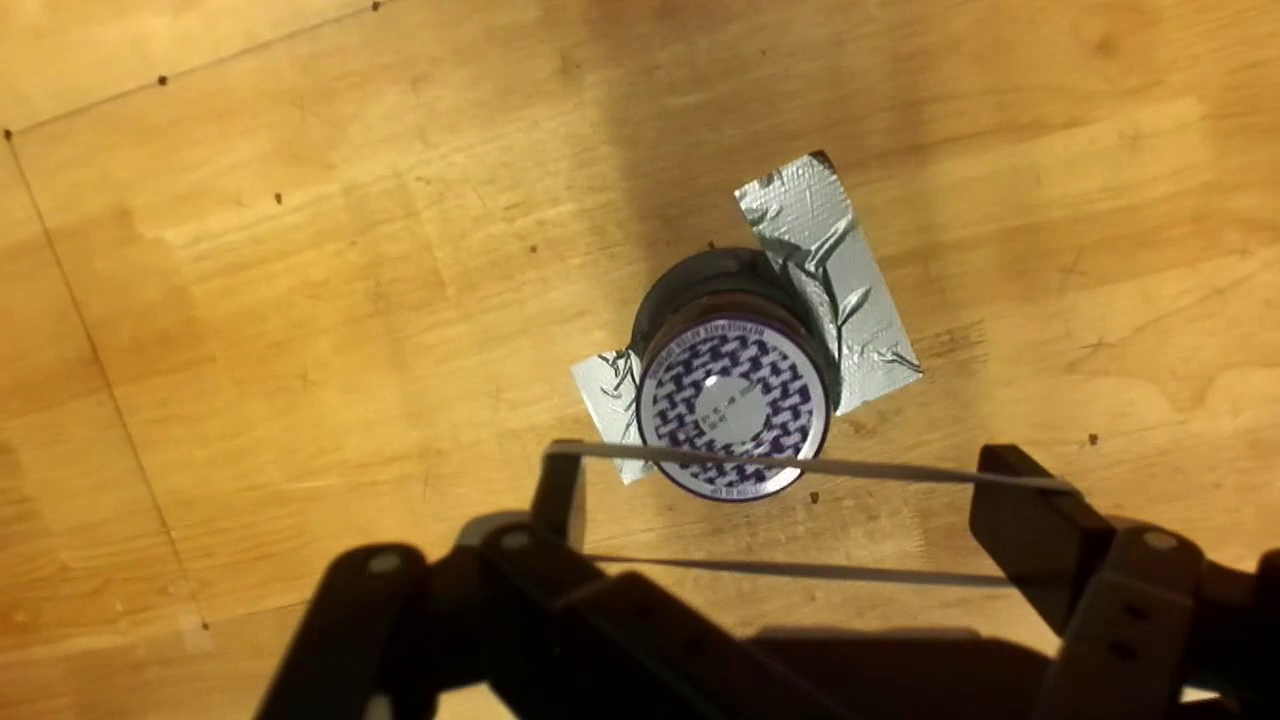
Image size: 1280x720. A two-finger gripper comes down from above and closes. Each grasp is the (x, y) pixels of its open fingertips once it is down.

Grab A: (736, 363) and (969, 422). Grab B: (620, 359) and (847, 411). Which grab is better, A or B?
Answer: B

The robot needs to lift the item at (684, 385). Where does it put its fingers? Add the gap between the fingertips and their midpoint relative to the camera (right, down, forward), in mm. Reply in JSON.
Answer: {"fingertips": [[614, 367], [848, 425]], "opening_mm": 90, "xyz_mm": [32, 12, 275]}

